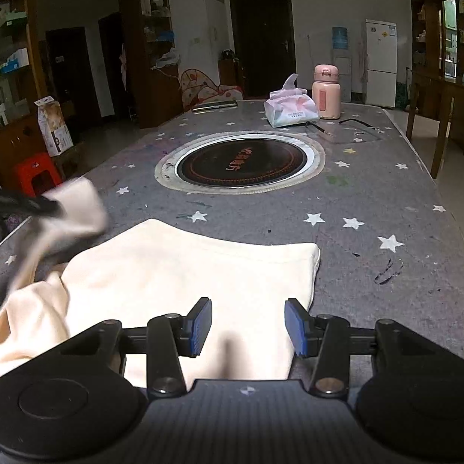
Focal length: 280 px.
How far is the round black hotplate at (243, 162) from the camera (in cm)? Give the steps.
True size ≈ 23.9 cm
Edges: (177, 168), (306, 157)
Apparent size = sqrt((306 - 177)^2 + (168 - 157)^2) = 129 px
Depth = focal length * true size / apparent size = 280 * 23.9 / 129 = 51.9 cm
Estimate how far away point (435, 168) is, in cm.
174.9
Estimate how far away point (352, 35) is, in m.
3.383
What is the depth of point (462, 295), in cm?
20.6
